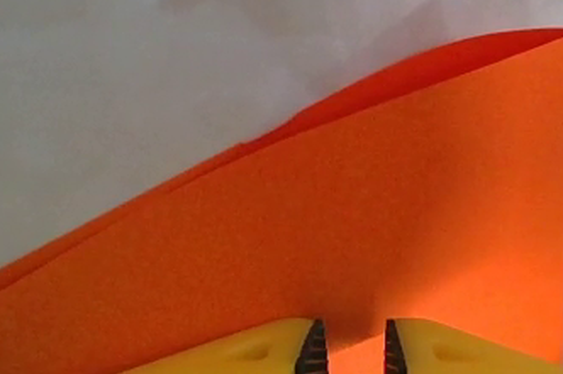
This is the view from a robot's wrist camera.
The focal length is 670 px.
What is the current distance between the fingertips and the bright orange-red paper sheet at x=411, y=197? Approx. 2.3 cm
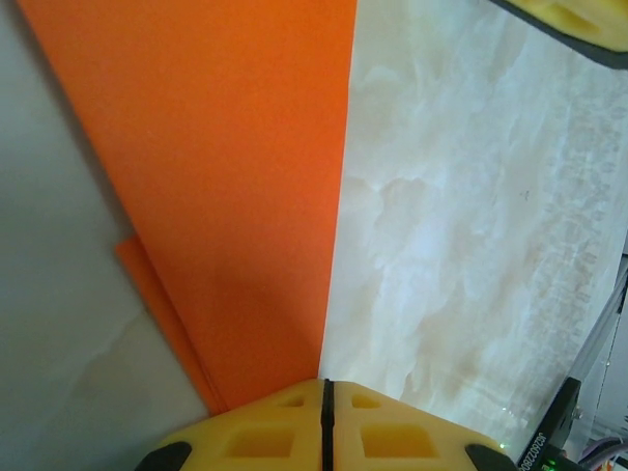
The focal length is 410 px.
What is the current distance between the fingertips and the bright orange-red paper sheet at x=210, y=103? Approx. 6.8 cm
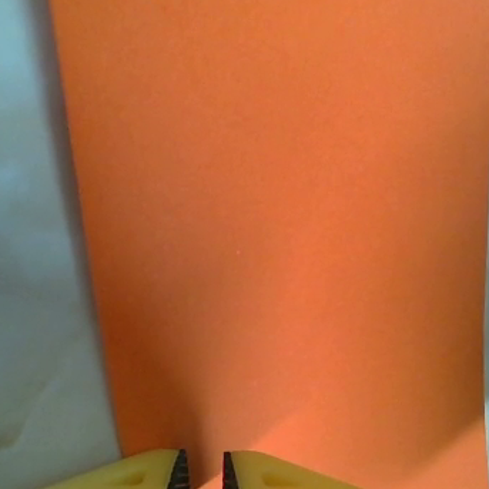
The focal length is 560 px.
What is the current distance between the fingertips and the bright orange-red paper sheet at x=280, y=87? Approx. 6.5 cm
